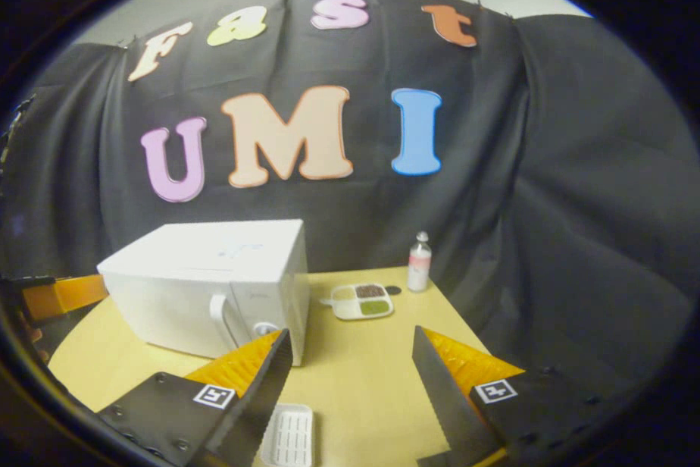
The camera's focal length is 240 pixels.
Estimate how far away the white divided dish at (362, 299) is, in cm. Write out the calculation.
Actual size ≈ 16.9 cm
Edges: (327, 304), (390, 299)
Size in the image = √((390 − 327)² + (304 − 299)²) = 63 px
Distance = focal length × actual size / size in the image = 240 × 16.9 / 63 = 64.4 cm
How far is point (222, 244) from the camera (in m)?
0.436
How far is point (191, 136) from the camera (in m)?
0.586
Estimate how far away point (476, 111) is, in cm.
61.1
